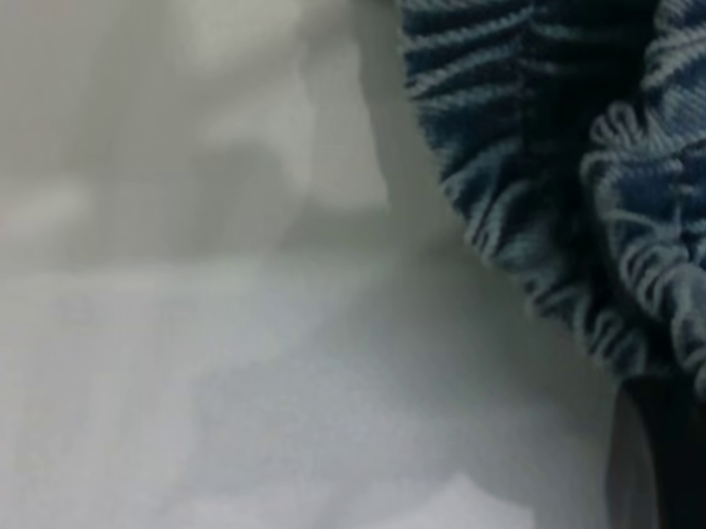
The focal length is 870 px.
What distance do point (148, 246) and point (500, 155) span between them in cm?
6.5

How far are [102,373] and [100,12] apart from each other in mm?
62

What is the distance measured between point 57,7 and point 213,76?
0.085ft

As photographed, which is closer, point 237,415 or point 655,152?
point 655,152

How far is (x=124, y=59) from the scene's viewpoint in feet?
0.470

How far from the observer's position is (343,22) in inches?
5.86

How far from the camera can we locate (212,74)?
0.486 ft

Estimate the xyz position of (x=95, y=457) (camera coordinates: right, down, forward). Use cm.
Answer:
(-4.6, 3.5, 16.0)

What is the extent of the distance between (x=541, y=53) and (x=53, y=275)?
0.088m

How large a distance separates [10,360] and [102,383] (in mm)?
16

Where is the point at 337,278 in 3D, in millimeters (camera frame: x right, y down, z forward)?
(-3, 2, 158)

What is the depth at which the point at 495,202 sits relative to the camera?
5.00 inches

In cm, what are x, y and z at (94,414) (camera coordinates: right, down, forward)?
(-4.6, 2.7, 15.8)

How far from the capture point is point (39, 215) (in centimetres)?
14.6

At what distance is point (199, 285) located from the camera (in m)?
0.157

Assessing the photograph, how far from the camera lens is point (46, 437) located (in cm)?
15.6

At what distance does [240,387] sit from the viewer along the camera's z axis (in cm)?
16.0

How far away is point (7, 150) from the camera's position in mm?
141
